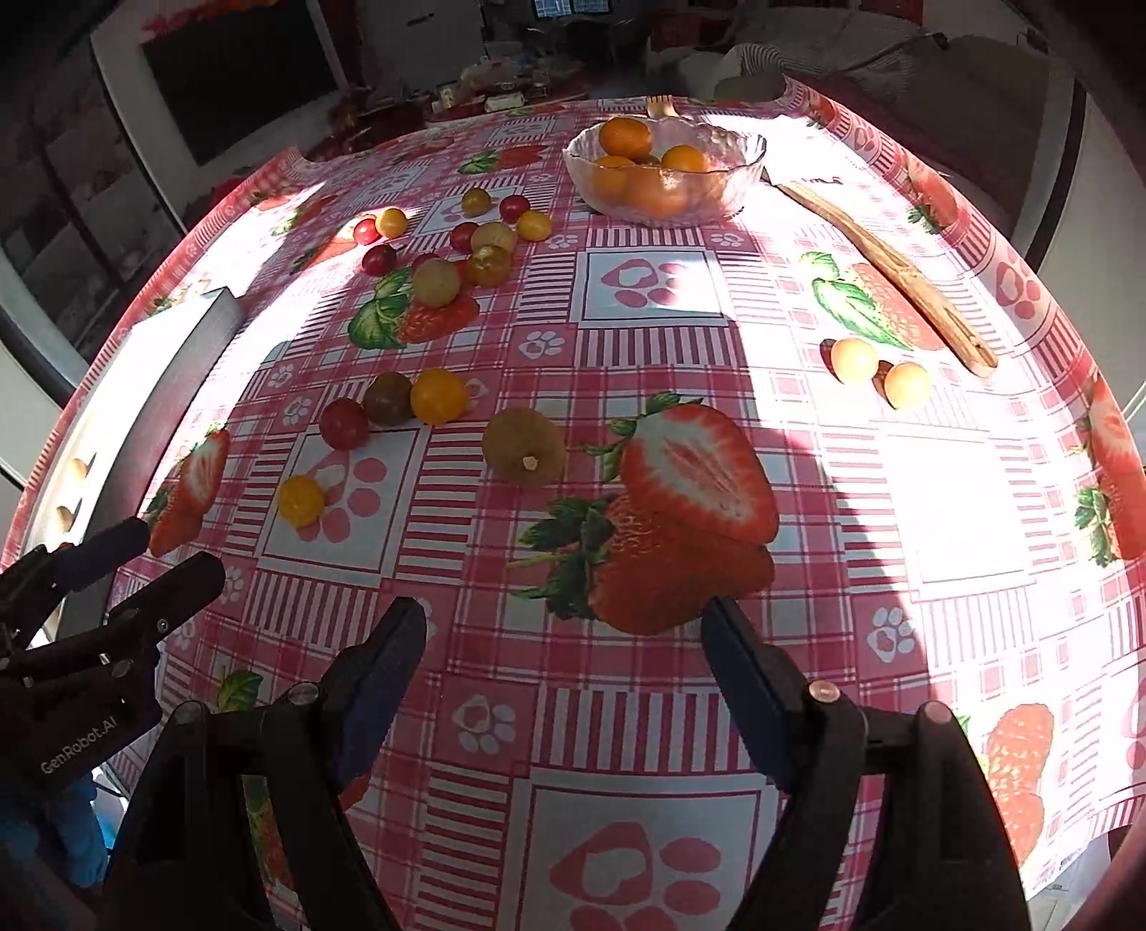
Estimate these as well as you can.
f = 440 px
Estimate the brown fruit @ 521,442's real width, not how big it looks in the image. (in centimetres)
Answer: 2.6 centimetres
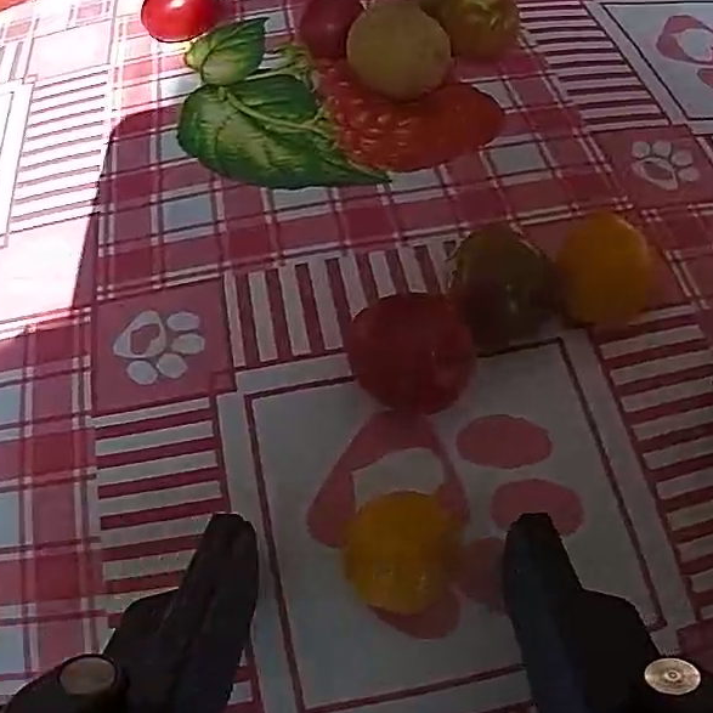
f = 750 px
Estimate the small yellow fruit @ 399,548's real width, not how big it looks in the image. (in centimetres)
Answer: 1.9 centimetres
